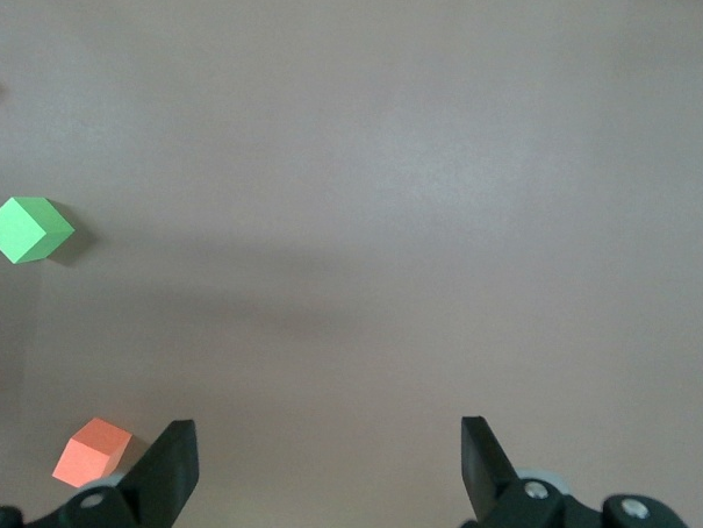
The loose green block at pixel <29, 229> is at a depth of fifty-seven centimetres.
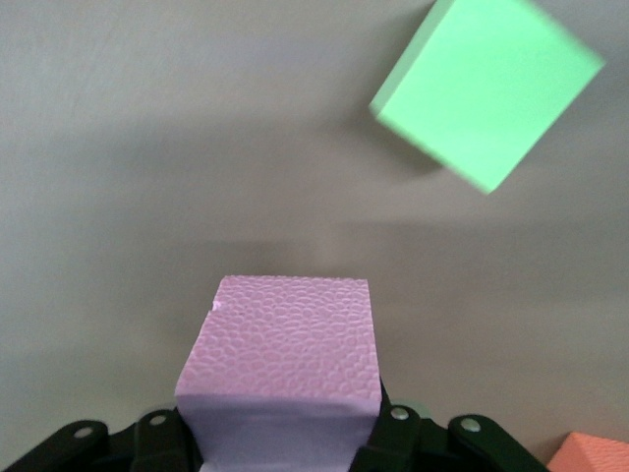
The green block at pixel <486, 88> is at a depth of fifteen centimetres.
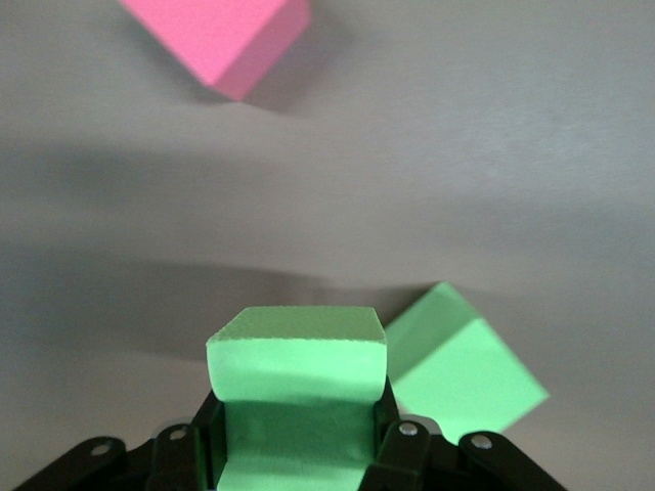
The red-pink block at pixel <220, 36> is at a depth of sixteen centimetres.
